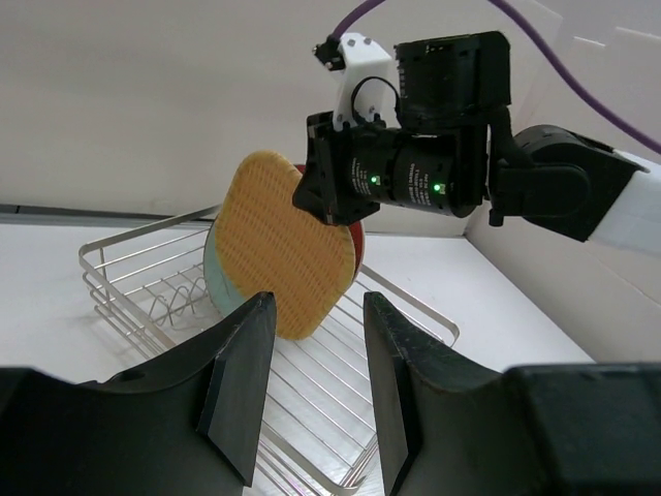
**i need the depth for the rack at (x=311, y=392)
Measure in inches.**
20.6 inches.

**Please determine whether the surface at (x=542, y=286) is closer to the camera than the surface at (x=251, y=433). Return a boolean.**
False

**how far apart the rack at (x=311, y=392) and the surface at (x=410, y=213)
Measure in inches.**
23.2 inches.

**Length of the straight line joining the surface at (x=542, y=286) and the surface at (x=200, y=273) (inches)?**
29.7 inches.

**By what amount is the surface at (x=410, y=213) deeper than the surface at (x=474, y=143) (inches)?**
28.7 inches.

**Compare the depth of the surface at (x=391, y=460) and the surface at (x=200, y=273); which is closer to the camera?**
The surface at (x=391, y=460).

